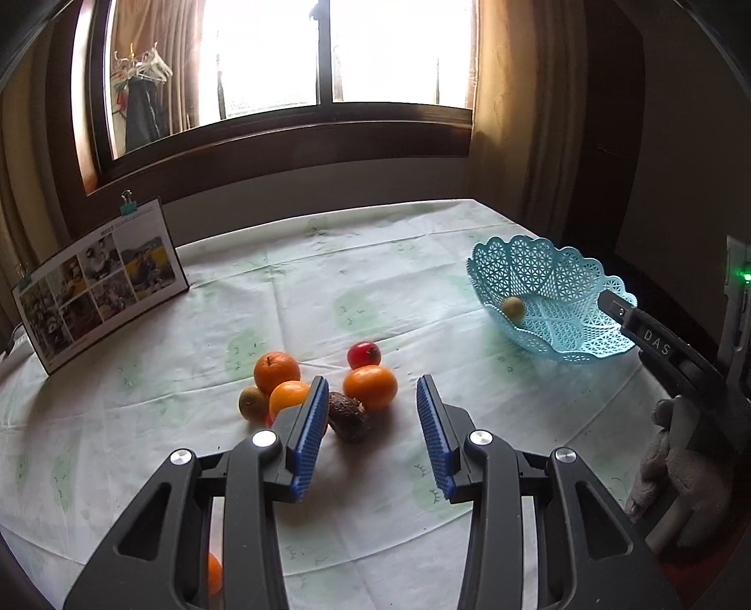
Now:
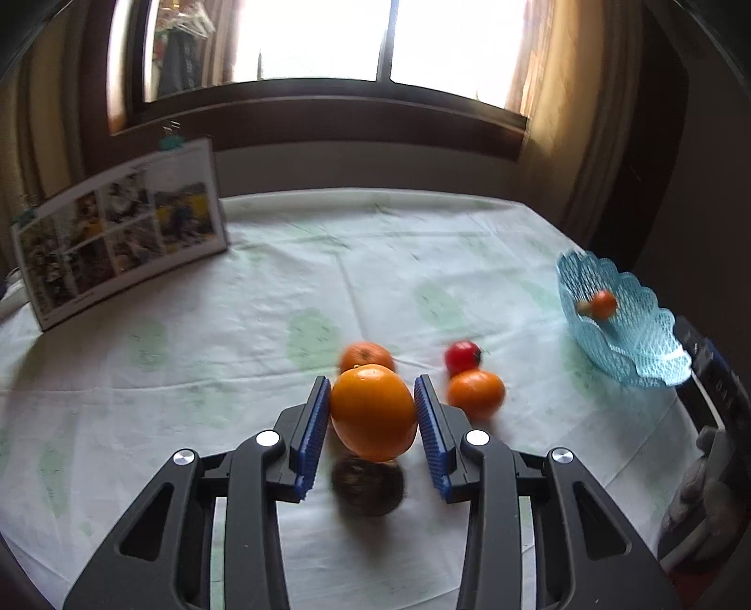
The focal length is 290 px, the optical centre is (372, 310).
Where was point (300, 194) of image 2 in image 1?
[246, 230]
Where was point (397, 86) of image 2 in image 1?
[339, 106]
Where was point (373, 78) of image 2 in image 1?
[315, 102]
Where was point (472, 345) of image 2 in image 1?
[370, 344]
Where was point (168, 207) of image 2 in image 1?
[135, 261]
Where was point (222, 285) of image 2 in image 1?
[182, 320]
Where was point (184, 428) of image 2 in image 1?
[153, 430]
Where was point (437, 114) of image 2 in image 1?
[379, 126]
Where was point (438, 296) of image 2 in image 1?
[356, 304]
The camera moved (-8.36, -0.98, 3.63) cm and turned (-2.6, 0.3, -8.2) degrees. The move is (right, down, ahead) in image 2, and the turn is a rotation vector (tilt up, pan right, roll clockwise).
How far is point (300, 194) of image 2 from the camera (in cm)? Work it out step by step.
In image 1: (246, 230)
Lens distortion: too large to triangulate
Estimated depth: about 39.6 cm
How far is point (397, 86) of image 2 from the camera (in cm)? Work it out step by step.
In image 1: (339, 106)
Lens distortion: too large to triangulate
Estimated depth: about 63.2 cm
